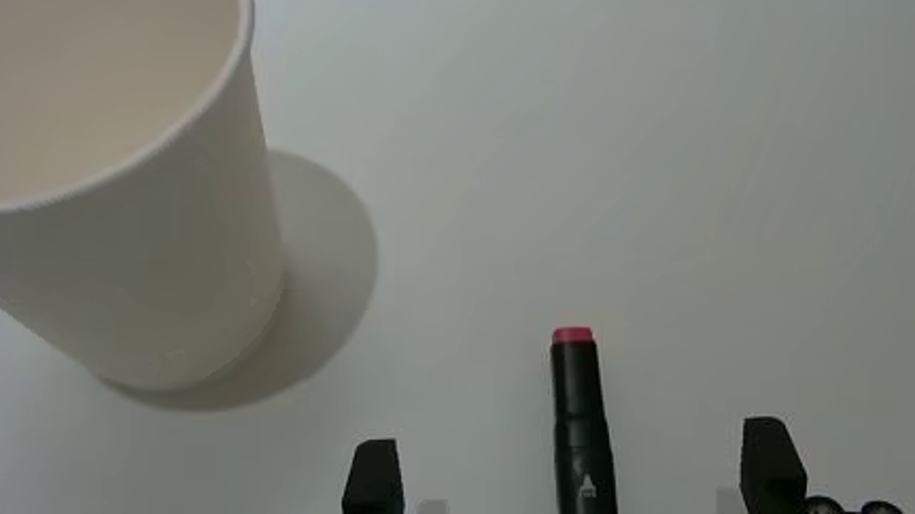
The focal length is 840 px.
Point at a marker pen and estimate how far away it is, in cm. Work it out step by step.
Position in the image: (582, 434)
Endpoints: (557, 480), (614, 476)
Size in pixels = √((614 − 557)² + (480 − 476)²) = 57 px
Actual size ≈ 1.5 cm
Depth = focal length × actual size / size in pixels = 840 × 1.5 / 57 = 22.1 cm
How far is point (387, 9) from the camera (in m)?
0.321
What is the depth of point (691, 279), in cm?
27.3
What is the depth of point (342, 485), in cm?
24.1
